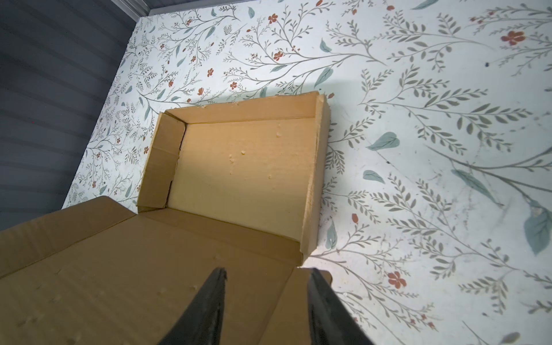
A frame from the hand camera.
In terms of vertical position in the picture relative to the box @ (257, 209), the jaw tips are further down.
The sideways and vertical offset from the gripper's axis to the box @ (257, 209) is 0.9 cm left and 8.2 cm down.
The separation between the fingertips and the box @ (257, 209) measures 17.6 cm.
